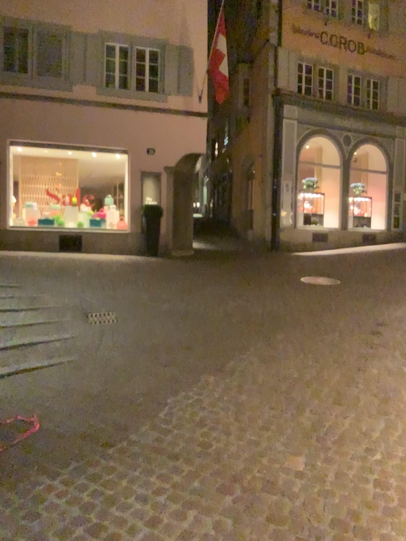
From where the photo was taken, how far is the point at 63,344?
4.74m

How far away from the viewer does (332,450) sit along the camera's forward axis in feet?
9.34

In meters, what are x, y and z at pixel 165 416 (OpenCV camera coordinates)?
(-0.27, 1.11, 3.32)

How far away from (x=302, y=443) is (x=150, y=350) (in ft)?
6.89

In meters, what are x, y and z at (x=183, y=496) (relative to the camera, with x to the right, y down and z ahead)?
(-0.10, 1.25, 2.44)

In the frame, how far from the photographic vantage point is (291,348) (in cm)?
474

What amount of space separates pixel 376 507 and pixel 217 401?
1.48m

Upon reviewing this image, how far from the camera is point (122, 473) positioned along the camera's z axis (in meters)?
2.63

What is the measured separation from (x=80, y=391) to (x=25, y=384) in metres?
0.49

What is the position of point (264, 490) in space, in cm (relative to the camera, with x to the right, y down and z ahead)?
(34, 123, 247)

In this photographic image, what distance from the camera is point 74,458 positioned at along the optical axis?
2781 millimetres

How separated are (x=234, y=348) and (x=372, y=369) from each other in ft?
4.45

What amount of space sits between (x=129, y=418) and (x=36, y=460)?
0.71 metres

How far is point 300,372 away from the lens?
4141mm

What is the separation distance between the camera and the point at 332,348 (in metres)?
4.70

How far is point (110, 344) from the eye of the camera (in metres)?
4.78

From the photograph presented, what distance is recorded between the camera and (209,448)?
9.51 ft
